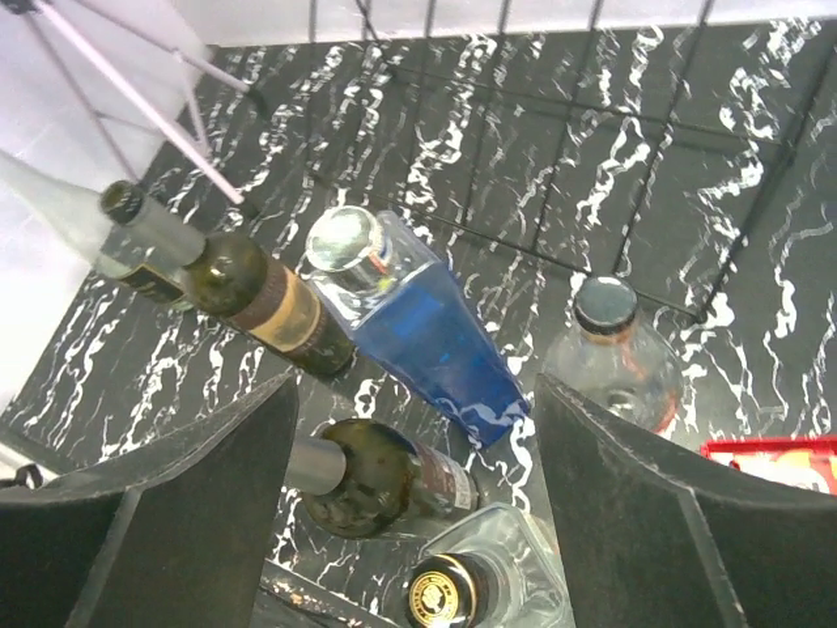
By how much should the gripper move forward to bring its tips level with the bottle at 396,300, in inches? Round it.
Roughly 3 inches ahead of the tips.
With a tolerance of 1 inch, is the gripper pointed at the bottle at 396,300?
no
